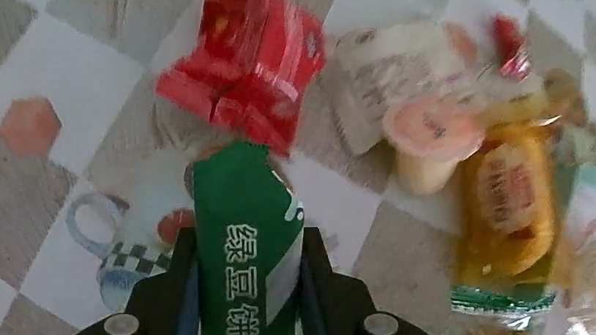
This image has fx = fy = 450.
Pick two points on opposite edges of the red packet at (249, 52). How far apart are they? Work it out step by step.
True size ≈ 5.5 cm
Edge pixels: (198, 32), (313, 77)
Size in the image = sqrt((313 - 198)^2 + (77 - 32)^2) = 123 px
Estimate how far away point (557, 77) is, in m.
0.264
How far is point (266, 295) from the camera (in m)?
0.102
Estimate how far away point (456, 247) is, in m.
0.216
